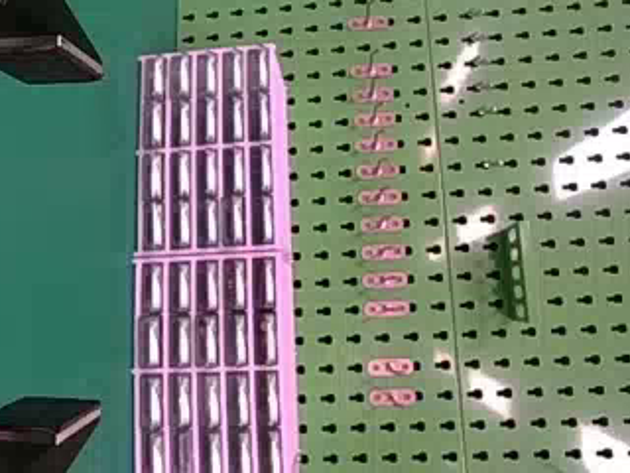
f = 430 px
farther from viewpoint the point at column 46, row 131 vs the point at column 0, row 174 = the point at column 46, row 131
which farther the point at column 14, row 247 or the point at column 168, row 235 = the point at column 168, row 235
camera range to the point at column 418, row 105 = 0.798 metres
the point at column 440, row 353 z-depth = 0.724 metres
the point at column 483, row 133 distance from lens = 0.781 metres
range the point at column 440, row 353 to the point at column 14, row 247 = 0.626 metres
